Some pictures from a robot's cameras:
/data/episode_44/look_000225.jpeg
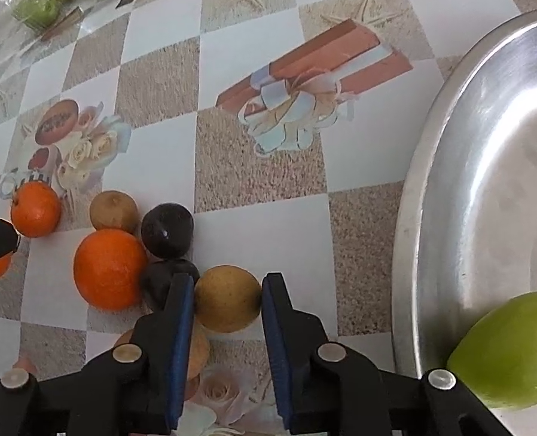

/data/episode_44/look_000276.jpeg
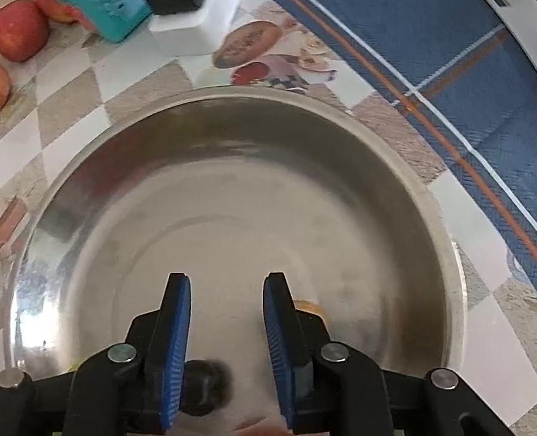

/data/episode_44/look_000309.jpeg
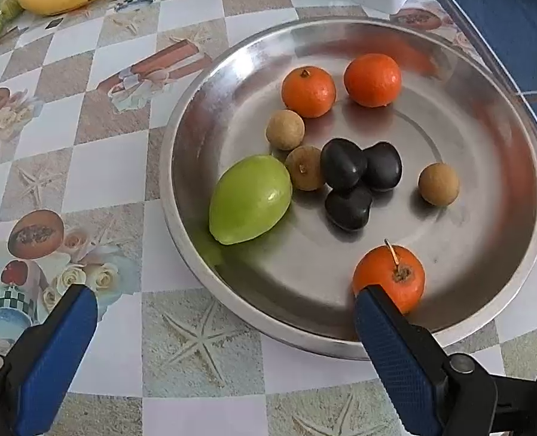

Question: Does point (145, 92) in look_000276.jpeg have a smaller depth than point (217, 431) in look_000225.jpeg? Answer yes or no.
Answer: No.

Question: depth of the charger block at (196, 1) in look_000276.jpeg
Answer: Approximately 8.5 inches.

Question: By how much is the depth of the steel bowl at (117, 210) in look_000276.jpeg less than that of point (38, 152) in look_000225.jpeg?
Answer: 1.3 inches.

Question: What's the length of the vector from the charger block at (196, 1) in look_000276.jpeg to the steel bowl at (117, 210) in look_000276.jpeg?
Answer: Approximately 5.9 inches.

